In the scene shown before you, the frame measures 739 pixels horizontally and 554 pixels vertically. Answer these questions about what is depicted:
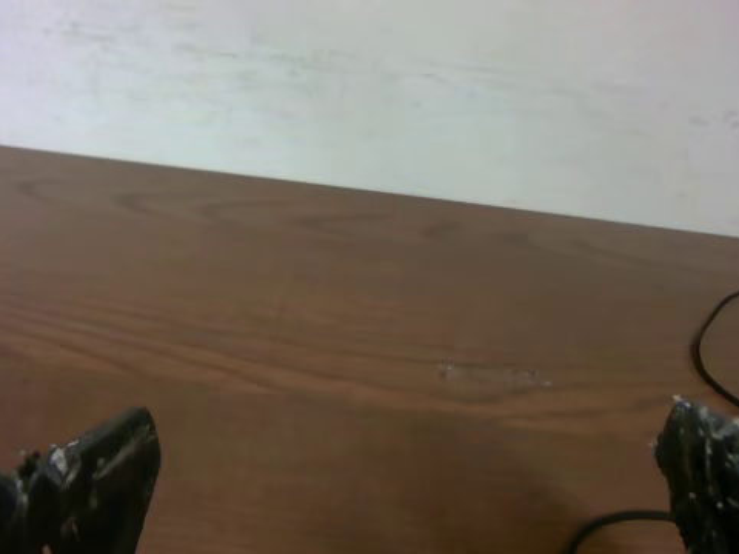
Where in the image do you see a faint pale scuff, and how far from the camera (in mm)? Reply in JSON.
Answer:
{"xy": [490, 377], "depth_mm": 351}

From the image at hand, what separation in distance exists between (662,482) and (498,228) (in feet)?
1.057

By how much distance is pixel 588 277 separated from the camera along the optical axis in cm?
47.7

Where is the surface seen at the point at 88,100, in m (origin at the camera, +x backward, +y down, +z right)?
(-0.605, -0.208, -0.330)

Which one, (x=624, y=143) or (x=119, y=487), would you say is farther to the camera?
(x=624, y=143)

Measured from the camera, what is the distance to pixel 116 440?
0.274 feet

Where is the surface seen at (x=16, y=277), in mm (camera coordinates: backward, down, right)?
(-416, 1, -282)

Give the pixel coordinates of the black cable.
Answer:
(696, 353)

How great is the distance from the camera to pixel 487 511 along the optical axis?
26.3 centimetres

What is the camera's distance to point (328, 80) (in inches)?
21.94

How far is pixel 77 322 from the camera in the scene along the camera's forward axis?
0.375m

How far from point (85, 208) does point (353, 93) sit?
30.6 centimetres

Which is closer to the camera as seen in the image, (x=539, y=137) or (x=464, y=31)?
(x=464, y=31)

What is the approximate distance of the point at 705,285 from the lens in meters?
0.482

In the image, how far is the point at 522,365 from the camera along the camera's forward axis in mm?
364

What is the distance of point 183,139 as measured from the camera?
0.614m

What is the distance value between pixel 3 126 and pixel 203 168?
0.250 metres

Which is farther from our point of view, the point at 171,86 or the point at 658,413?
the point at 171,86
